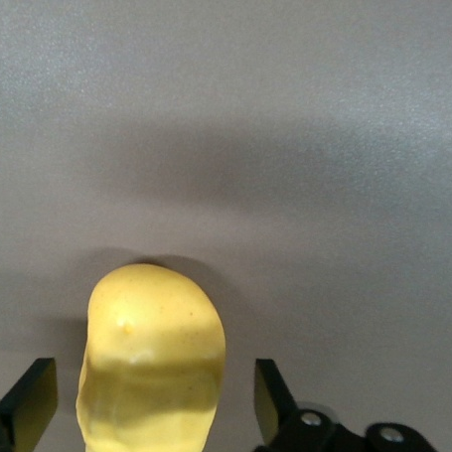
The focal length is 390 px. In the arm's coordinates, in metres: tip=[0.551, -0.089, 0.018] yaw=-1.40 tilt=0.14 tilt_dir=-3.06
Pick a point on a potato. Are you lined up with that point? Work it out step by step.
Potato: pixel (151, 368)
Where the gripper would land: (155, 388)
Offset right in the picture ≈ 0.002 m
Offset up in the picture ≈ 0.028 m
Picture right, in the arm's axes = (cos(yaw), sin(yaw)) = (cos(-1.40), sin(-1.40)) = (0.170, -0.985)
Picture up, in the arm's axes = (-sin(yaw), cos(yaw)) = (0.985, 0.170)
Move = offset right × picture right + offset up × picture up = 0.002 × (0.170, -0.985) + 0.028 × (0.985, 0.170) = (0.028, 0.003) m
New position = tip + move = (0.551, -0.089) + (0.028, 0.003) = (0.579, -0.086) m
Length of the move = √(0.028² + 0.003²) = 0.028 m
Lined up (within 0.02 m)? 0.028 ≥ 0.02, so no
